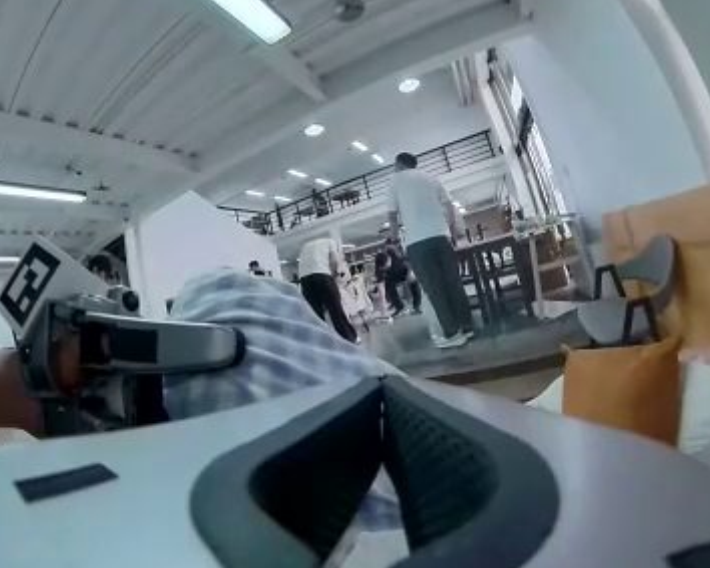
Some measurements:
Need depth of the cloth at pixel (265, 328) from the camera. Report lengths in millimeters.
193 millimeters, roughly.
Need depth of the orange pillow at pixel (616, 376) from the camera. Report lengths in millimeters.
674 millimeters, roughly.
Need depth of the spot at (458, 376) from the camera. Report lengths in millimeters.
2083 millimeters, roughly.
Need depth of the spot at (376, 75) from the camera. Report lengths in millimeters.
2205 millimeters, roughly.
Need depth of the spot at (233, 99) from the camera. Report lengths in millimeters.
2384 millimeters, roughly.
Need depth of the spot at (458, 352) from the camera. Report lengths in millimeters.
2384 millimeters, roughly.
